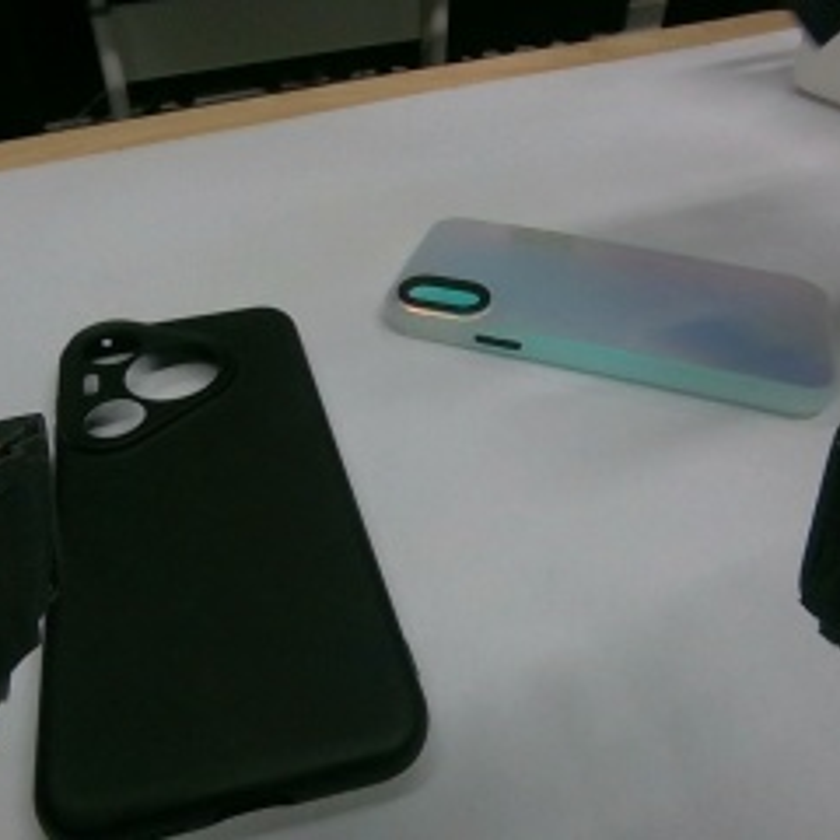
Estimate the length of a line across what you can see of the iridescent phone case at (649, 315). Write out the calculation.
True span ≈ 14.2 cm
Endpoints: (408, 265), (830, 354)
Apparent span = √((830 - 408)² + (354 - 265)²) = 431 px
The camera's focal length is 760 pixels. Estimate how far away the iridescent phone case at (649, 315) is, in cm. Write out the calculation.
Depth = focal length × true span / apparent span = 760 × 14.2 / 431 = 25.0 cm
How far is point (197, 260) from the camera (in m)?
0.301
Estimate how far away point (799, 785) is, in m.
0.148
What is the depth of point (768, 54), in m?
0.493
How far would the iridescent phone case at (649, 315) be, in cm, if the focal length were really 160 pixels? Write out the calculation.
Depth = focal length × true span / apparent span = 160 × 14.2 / 431 = 5.3 cm
